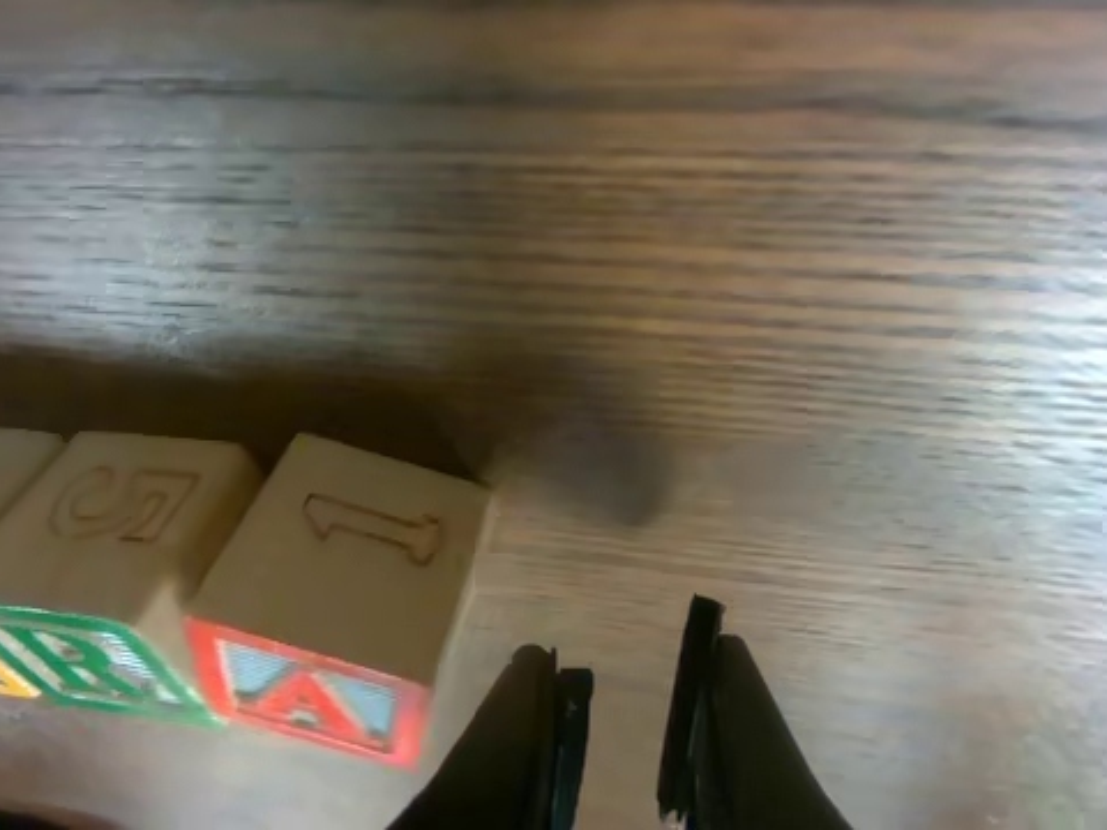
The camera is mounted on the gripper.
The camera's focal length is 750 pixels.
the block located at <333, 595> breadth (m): 0.030
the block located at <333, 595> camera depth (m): 0.092
